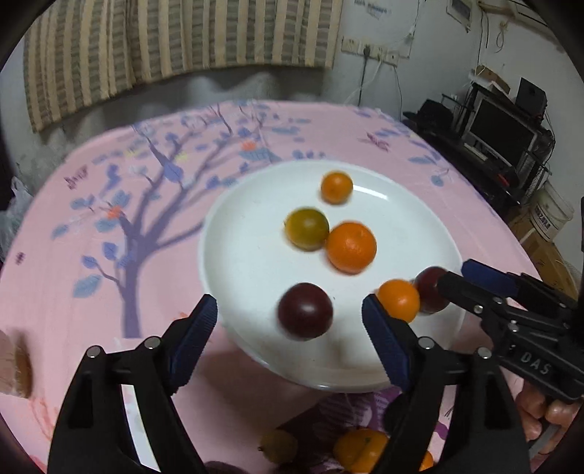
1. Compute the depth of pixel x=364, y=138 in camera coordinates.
About 42.0 cm
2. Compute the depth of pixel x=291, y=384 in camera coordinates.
About 13.6 cm
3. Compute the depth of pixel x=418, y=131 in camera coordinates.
About 97.4 cm
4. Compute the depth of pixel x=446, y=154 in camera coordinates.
About 82.9 cm
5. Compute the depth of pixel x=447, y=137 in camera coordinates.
About 79.4 cm
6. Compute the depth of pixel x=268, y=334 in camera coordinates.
About 15.2 cm
